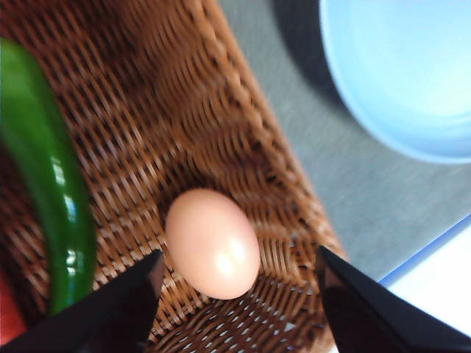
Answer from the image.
- one word, left or right: which side of the green vegetable is the basket located at column 169, row 117 on in the picture?
- right
- Looking at this image, is the egg narrow enough for a gripper whose fingers open to 2 centimeters? (yes/no)
- no
- Measured against the egg, does the green vegetable sit left or right in the frame?
- left
- When the egg is moved to the basket located at column 169, row 117, is the motion up or down in the image?
- up
- If the green vegetable were slid to the egg, which way would it move in the image, down or up?
- down
